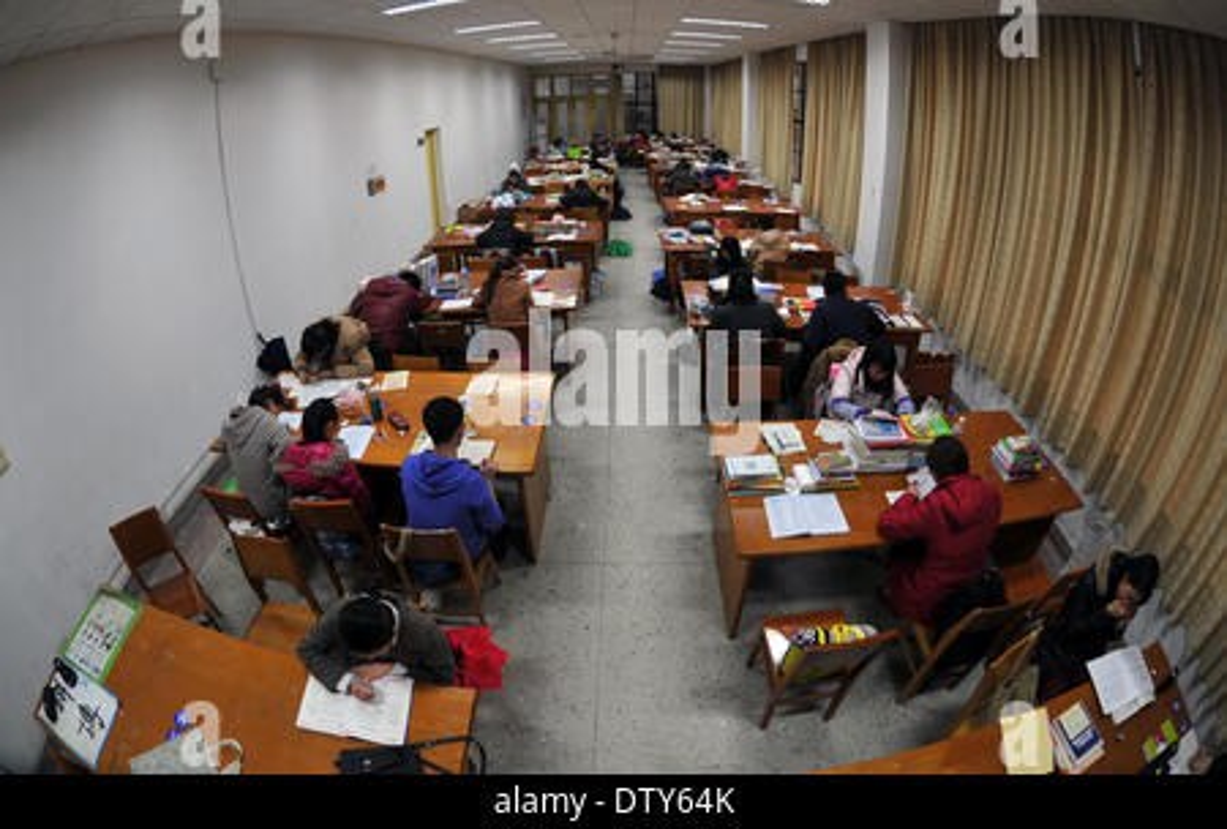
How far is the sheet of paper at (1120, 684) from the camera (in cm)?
229.9
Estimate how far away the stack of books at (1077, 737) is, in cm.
214.8
